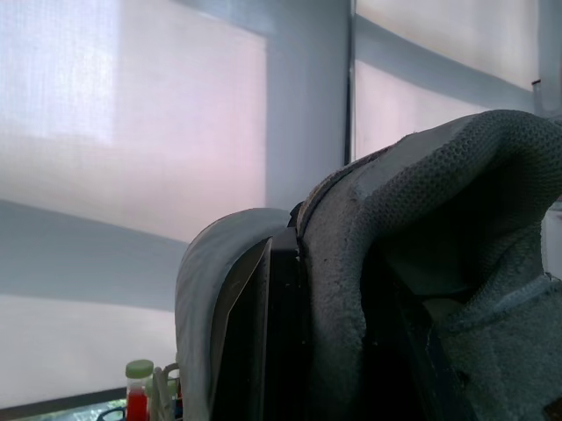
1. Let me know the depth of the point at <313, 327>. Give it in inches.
2.5
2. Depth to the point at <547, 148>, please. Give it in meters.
0.069
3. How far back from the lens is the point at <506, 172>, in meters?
0.075
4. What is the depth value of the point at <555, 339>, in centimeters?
8.0
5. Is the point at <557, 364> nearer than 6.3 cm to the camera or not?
nope
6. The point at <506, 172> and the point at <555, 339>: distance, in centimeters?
4.2
